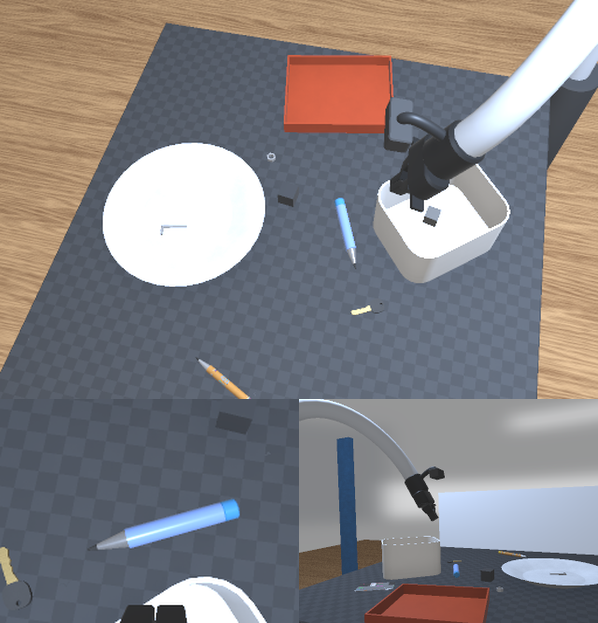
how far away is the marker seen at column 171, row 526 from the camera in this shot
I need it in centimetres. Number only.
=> 25.1
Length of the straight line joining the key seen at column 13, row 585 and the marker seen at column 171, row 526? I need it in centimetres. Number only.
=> 12.7
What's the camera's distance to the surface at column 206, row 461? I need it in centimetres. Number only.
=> 27.7
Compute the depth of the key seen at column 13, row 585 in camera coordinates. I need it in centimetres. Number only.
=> 26.2
